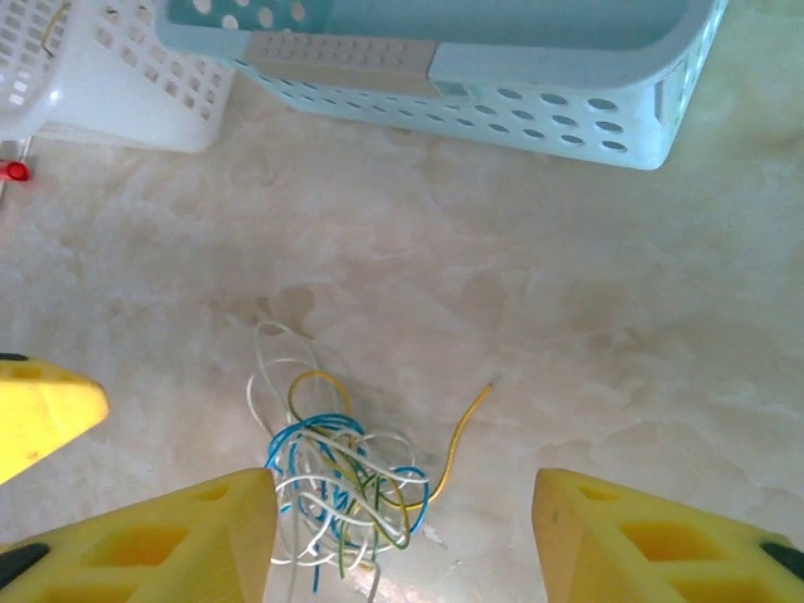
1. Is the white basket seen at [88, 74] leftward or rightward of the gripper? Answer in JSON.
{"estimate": "left"}
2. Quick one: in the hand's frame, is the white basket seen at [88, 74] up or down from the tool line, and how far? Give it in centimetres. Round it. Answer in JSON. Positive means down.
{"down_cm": -7}
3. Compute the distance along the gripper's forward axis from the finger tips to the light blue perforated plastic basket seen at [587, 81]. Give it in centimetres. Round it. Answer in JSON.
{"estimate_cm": 6}
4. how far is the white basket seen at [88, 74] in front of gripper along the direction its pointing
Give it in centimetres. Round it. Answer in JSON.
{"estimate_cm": 16}
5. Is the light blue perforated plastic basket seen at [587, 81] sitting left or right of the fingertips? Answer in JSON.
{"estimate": "right"}
